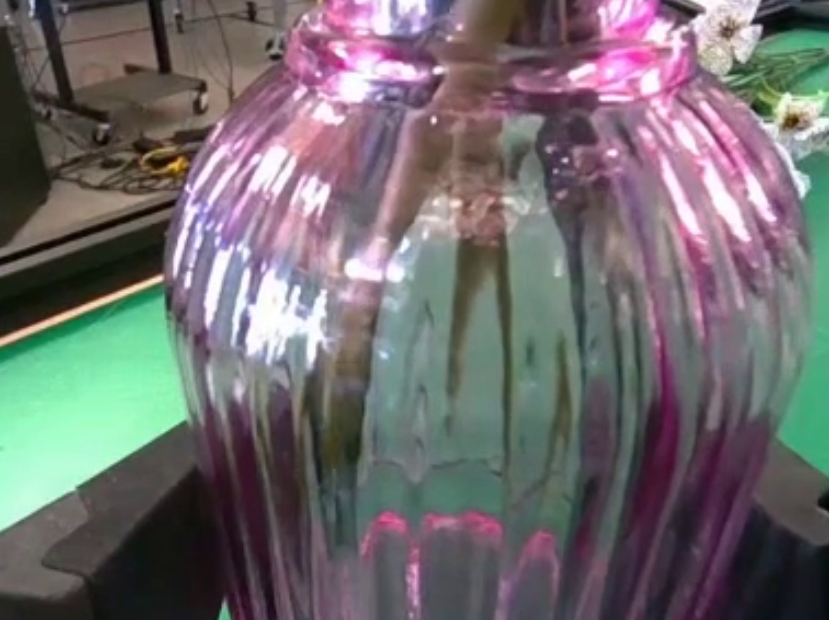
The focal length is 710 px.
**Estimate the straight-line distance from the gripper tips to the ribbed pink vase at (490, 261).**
5.6 centimeters

